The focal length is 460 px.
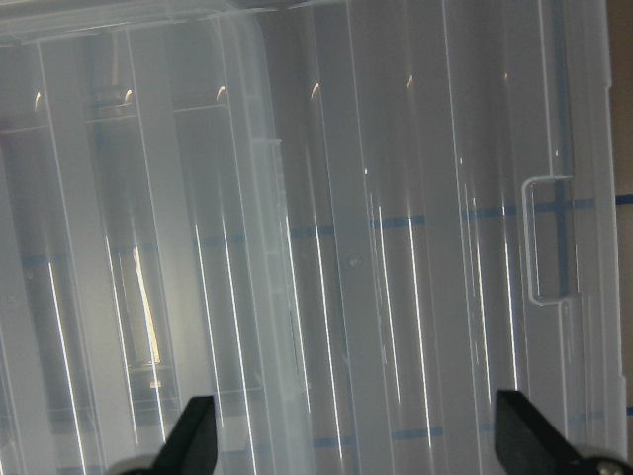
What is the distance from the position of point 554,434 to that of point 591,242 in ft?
0.750

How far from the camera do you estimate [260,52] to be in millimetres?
310

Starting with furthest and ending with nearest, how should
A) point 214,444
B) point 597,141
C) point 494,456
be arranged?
point 494,456, point 597,141, point 214,444

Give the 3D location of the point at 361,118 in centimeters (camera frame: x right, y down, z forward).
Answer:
(2.9, -8.0, 30.9)

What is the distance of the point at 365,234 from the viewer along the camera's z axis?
31.8 cm

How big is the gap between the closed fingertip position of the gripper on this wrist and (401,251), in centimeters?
17.2

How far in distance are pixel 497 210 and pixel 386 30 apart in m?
0.142

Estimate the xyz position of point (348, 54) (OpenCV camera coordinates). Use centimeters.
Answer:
(2.0, -12.1, 30.5)

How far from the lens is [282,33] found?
1.009 feet

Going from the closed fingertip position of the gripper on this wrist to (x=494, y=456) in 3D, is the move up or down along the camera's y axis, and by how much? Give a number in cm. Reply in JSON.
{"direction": "down", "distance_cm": 10.5}

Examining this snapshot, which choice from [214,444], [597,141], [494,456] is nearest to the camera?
[214,444]

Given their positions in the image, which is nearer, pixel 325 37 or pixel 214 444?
pixel 214 444

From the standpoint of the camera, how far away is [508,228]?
0.315 metres

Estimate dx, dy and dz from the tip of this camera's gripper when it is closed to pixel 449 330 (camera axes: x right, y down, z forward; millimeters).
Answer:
(81, 8, 165)

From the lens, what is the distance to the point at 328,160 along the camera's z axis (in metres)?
0.314

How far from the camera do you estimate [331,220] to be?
0.321 metres

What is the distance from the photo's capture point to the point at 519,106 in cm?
30.4

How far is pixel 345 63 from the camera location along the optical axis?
306 mm

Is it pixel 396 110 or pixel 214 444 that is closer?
pixel 214 444

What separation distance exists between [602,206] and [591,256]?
0.034 meters

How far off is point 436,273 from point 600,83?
0.158m

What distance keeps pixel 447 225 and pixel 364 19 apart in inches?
5.81

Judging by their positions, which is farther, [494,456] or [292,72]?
[494,456]

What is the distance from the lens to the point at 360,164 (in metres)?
0.313

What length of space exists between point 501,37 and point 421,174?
0.102m

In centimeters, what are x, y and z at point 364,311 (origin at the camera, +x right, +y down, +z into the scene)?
(3.2, 5.2, 32.5)

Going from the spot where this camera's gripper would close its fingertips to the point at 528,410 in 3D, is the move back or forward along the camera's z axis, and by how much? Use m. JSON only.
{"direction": "back", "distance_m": 0.031}
